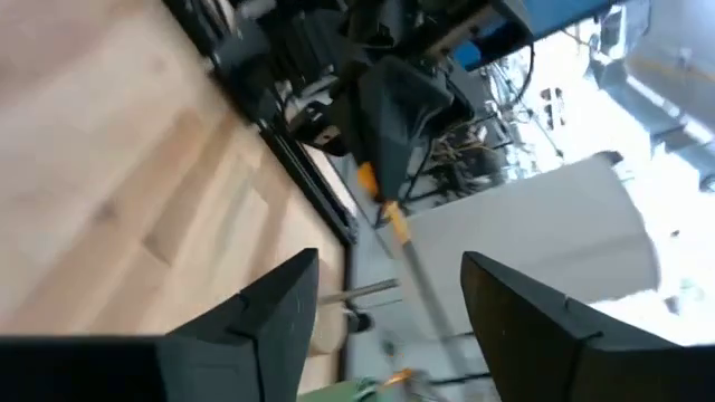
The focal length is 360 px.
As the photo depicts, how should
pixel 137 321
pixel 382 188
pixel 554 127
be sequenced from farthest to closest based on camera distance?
pixel 554 127, pixel 137 321, pixel 382 188

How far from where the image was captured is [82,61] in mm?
323

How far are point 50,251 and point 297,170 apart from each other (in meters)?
0.408

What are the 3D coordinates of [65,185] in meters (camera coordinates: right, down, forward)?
(-0.224, -0.013, 0.275)

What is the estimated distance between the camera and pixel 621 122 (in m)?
3.685

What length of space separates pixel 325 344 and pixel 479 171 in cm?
463.5

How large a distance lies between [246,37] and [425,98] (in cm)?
42.2

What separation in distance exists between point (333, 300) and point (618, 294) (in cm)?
33.6

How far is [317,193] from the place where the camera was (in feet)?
2.222

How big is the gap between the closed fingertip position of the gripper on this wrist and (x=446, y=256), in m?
0.301

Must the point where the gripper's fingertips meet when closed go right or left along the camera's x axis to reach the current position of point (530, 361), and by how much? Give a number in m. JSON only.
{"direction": "right", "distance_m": 0.024}

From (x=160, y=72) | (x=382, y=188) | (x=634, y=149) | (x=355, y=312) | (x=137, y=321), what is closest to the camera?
(x=382, y=188)

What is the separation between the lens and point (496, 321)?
84mm

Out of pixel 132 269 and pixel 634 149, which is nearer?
pixel 132 269

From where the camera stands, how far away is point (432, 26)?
205 millimetres

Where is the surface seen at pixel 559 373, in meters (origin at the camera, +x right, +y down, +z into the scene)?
(0.035, 0.030, 0.063)

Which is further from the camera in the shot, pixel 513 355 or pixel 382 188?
pixel 382 188

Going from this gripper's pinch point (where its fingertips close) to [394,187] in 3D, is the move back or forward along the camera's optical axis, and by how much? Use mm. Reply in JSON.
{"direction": "forward", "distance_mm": 105}

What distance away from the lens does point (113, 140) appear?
32.7 centimetres

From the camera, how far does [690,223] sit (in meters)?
3.142

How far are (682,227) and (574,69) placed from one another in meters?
1.882

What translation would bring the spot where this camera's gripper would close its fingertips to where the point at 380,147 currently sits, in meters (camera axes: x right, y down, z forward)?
(0.003, -0.050, 0.100)

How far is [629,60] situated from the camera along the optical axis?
3.631 metres

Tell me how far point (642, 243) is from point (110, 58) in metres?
0.534

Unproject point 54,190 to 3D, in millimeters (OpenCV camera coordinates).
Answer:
(-225, -10, 267)

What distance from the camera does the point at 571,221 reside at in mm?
354
